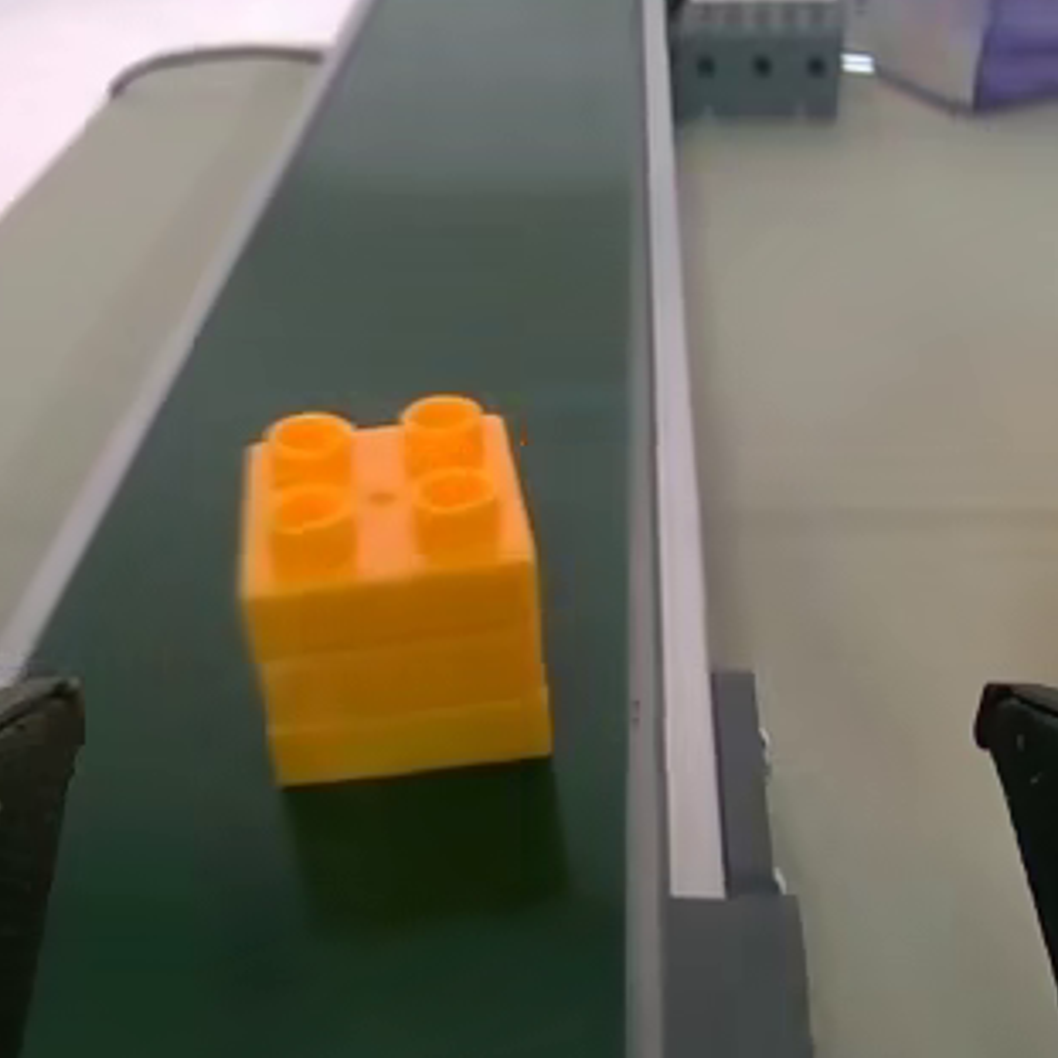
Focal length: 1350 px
open gripper how much for the yellow block at [389, 590]?
Options: 0.032 m | 0.020 m
Answer: 0.032 m
From the camera, how far is the yellow block at [389, 590]?
Options: 0.041 m | 0.272 m | 0.077 m | 0.145 m
Answer: 0.145 m
